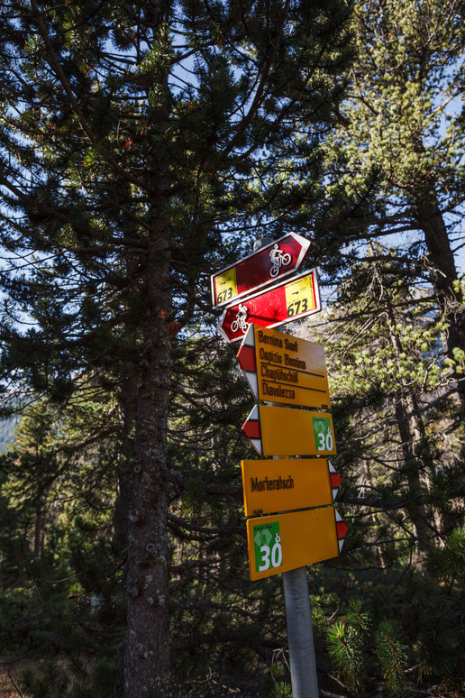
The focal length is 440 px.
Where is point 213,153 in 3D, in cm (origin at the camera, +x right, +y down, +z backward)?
(-16, -168, -371)

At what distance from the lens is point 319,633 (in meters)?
3.80

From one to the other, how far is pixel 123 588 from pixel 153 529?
1797mm

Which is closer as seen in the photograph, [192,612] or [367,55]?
[192,612]

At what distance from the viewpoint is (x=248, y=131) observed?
5.14 meters

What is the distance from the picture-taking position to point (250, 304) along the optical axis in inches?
124

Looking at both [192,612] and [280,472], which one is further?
[192,612]

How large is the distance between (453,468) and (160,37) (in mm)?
4785

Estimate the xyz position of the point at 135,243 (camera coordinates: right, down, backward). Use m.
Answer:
(-1.12, -1.23, -5.08)

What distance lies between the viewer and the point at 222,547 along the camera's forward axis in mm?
5452

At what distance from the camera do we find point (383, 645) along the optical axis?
2.81 m

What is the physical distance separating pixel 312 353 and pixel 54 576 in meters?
6.99

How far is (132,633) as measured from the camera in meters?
3.98

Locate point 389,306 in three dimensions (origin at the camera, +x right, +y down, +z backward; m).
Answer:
(3.09, -0.85, -8.51)

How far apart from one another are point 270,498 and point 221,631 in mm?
3866

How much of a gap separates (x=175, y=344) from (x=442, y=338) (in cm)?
493

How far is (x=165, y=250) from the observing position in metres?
4.65

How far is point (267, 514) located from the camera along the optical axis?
2.41 meters

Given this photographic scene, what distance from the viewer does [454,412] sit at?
8.62 meters

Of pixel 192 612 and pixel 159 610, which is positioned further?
pixel 192 612

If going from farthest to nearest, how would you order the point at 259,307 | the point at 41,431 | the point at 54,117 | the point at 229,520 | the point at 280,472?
the point at 41,431 → the point at 229,520 → the point at 54,117 → the point at 259,307 → the point at 280,472

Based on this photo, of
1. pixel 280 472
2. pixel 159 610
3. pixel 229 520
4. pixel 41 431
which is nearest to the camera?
pixel 280 472

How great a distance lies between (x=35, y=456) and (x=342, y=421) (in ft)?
16.9
